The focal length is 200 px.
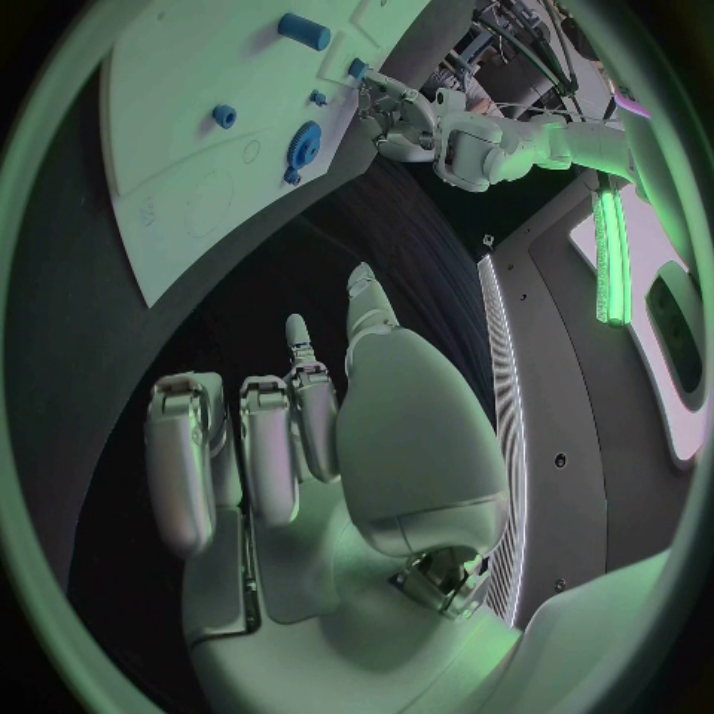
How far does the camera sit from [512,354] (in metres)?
1.38

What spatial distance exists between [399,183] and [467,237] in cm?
118.7

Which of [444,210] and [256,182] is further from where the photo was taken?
[444,210]

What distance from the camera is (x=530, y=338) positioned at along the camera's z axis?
1270mm

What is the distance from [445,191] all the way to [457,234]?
47.5 cm

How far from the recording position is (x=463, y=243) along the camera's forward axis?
2245mm

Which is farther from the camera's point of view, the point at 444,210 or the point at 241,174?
the point at 444,210

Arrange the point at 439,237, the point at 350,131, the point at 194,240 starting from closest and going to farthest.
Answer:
the point at 194,240 → the point at 350,131 → the point at 439,237

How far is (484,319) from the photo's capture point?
178.1 centimetres

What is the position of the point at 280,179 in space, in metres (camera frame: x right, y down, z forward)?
(-0.103, -0.210, 0.241)

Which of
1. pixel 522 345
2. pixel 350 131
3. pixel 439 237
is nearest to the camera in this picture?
pixel 350 131

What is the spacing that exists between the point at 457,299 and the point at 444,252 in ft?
1.46

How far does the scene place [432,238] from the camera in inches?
63.33

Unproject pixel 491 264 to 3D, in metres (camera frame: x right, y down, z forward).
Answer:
(1.783, -0.941, 2.063)

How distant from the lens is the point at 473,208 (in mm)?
1957

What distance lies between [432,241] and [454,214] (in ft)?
3.24

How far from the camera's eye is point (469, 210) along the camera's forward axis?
6.529 feet

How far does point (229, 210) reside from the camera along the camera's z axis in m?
0.19

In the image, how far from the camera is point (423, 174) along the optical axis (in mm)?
1955

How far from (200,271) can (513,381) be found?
1.85 metres

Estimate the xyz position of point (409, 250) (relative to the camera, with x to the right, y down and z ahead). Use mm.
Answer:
(413, -594, 1291)

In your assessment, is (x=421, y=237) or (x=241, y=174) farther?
(x=421, y=237)

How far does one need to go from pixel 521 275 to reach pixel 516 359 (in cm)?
82.0
